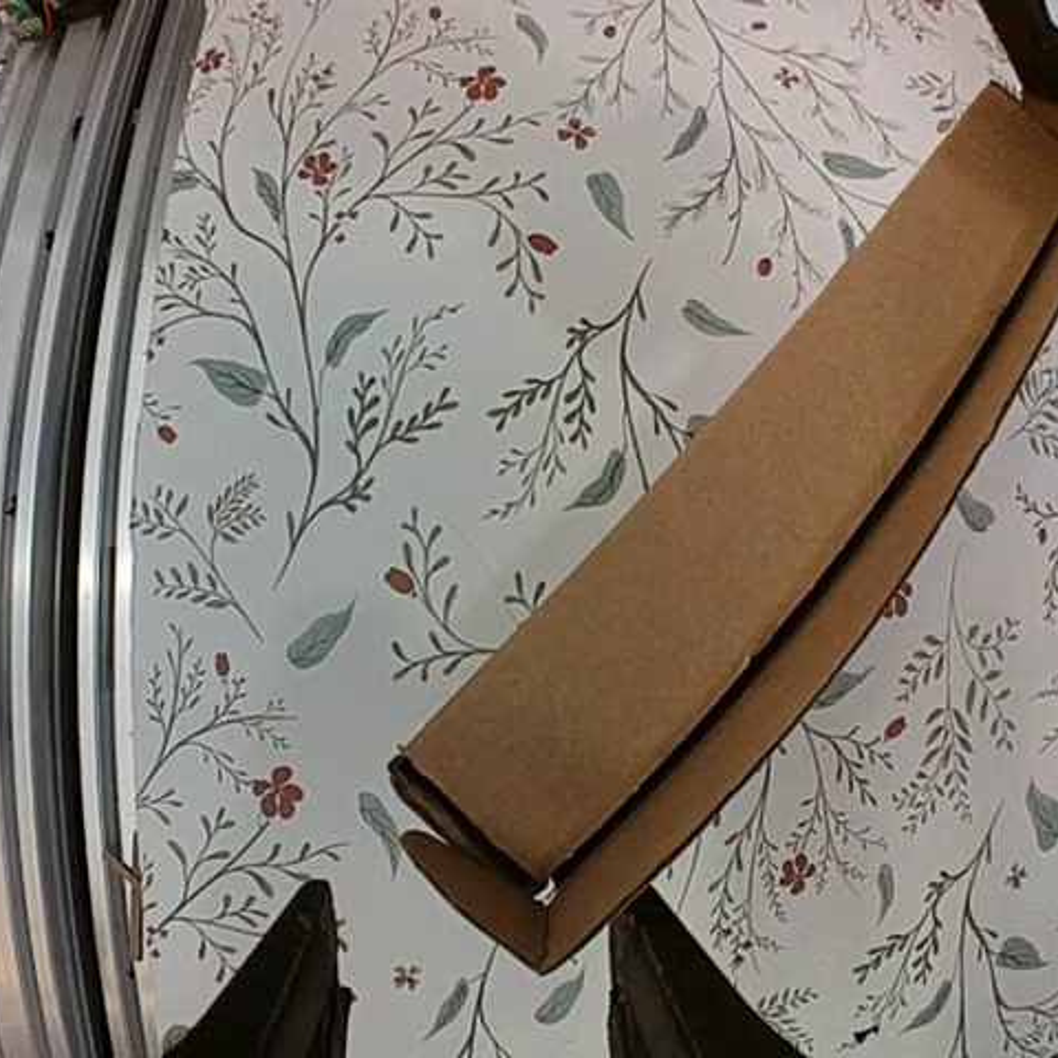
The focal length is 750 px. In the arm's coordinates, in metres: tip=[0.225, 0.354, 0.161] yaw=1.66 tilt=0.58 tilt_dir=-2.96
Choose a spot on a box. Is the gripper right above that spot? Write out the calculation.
Box: pixel (571, 770)
Going straight down, the gripper lands at: (500, 747)
Offset right in the image ~ 0.015 m
Offset up in the image ~ 0.019 m, after correcting for the viewing angle (in raw pixels, the point is below the landing spot)
Image right, in the arm's axes = (cos(yaw), sin(yaw)) = (cos(1.66), sin(1.66)) = (-0.089, 0.996)
Image up, in the arm's axes = (-sin(yaw), cos(yaw)) = (-0.996, -0.089)
Move = offset right * image right + offset up * image up = 0.015 * (-0.089, 0.996) + 0.019 * (-0.996, -0.089) = (-0.020, 0.013) m
New position = tip + move = (0.225, 0.354) + (-0.020, 0.013) = (0.205, 0.367) m
Length of the move = sqrt((-0.020)**2 + 0.013**2) = 0.024 m
Lined up (within 0.02 m)? 0.024 >= 0.02, so no
